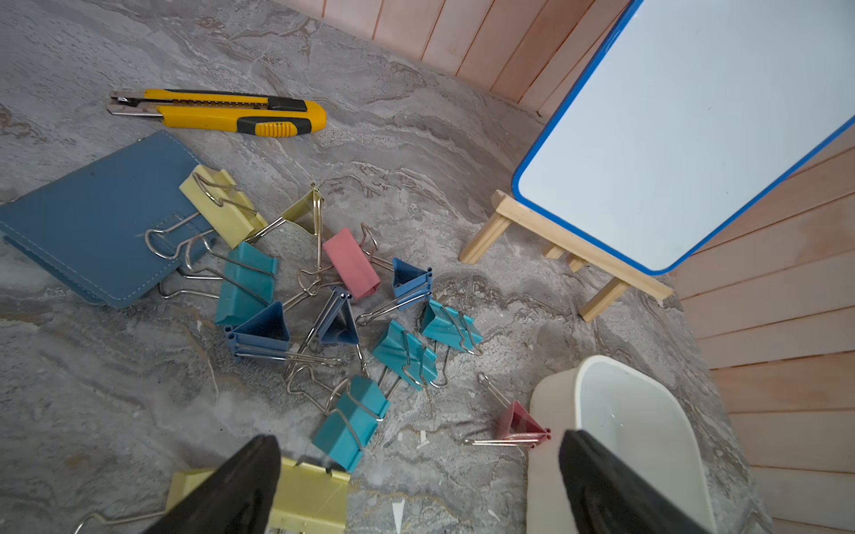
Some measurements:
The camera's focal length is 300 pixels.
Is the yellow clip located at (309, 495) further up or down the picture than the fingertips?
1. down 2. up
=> 1
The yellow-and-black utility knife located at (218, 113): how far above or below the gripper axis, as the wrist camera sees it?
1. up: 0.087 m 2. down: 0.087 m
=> 1
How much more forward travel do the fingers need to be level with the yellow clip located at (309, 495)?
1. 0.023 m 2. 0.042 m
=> 2
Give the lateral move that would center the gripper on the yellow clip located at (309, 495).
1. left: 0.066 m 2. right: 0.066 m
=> 1
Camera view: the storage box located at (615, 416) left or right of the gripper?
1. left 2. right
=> 2
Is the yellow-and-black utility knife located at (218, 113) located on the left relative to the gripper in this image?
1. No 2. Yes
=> 2
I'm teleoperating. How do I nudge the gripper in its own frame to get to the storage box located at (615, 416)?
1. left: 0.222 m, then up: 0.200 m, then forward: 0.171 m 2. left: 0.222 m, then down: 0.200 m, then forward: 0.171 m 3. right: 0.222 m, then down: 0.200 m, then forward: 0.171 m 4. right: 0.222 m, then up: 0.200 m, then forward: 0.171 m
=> 3
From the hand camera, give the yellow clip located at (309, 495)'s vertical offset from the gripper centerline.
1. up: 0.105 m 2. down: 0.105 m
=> 2
